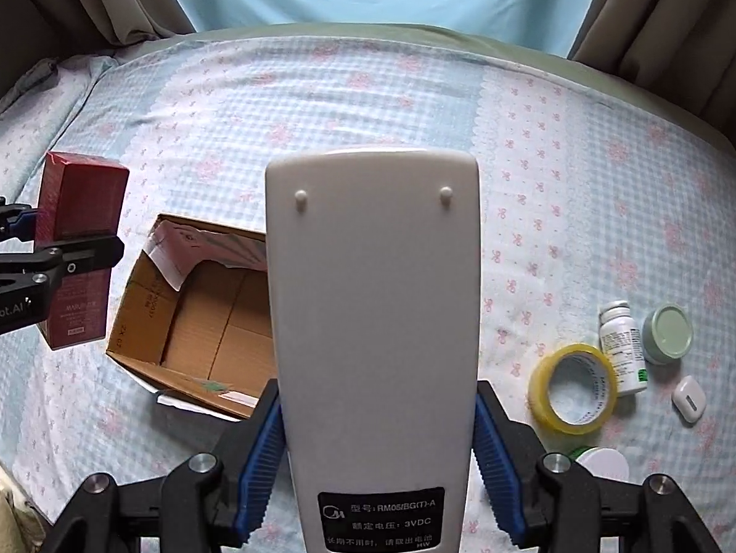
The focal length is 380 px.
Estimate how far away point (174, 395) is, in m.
0.26
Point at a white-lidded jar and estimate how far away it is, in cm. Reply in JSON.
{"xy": [601, 464], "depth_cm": 29.6}
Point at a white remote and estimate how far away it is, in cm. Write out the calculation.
Position in the image: (376, 365)
Edge pixels: (278, 373), (477, 368)
Apparent span = sqrt((477 - 278)^2 + (373 - 368)^2) = 199 px
Physical span: about 5.3 cm
Depth = focal length * physical span / apparent span = 380 * 5.3 / 199 = 10.1 cm
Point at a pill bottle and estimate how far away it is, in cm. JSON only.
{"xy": [623, 353], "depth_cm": 34.0}
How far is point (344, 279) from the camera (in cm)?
9.3
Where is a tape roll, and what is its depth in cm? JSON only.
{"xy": [574, 388], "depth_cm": 36.3}
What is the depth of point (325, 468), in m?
0.10
